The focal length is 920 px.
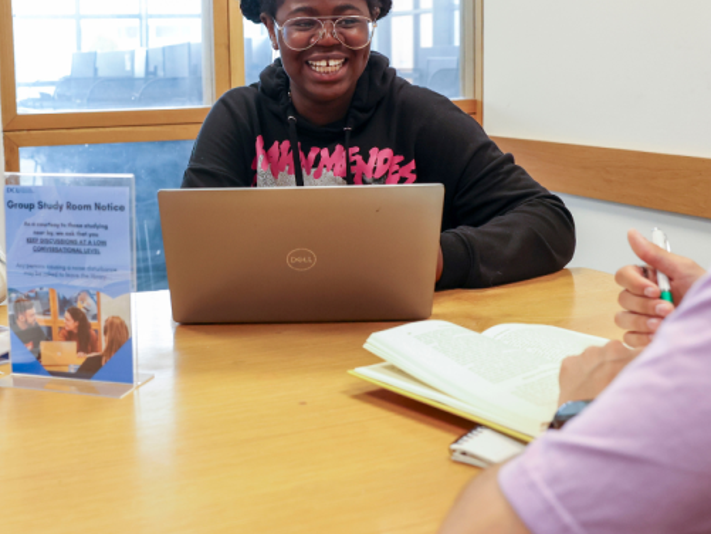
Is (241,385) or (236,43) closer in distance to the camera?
(241,385)

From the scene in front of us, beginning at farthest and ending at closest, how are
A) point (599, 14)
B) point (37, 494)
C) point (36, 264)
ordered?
point (599, 14)
point (36, 264)
point (37, 494)

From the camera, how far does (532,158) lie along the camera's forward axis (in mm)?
3765

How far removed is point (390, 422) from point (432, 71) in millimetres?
3217

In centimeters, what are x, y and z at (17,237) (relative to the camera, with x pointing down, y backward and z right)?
(-4, -114, -43)

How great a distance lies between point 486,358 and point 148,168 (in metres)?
2.66

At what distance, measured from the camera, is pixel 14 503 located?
0.85 metres

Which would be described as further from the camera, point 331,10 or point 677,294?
point 331,10

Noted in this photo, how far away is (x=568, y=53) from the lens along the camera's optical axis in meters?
3.56

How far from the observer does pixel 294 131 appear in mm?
2170

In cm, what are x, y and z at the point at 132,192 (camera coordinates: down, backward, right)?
(-9, -109, -27)

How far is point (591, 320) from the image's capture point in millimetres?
1494

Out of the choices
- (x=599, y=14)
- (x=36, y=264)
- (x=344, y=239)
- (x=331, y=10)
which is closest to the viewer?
(x=36, y=264)

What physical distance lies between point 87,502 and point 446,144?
4.36ft

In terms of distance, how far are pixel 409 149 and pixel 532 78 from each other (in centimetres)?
186

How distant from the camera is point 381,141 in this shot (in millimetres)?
2093

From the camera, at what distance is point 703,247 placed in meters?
3.05

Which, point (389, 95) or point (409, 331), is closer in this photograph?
point (409, 331)

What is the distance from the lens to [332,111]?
2.15 meters

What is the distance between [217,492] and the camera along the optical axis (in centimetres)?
88

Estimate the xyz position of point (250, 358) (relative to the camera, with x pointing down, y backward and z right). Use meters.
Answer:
(0.13, -1.31, -0.15)

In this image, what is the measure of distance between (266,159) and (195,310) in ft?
2.52

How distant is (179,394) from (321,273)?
0.33 metres
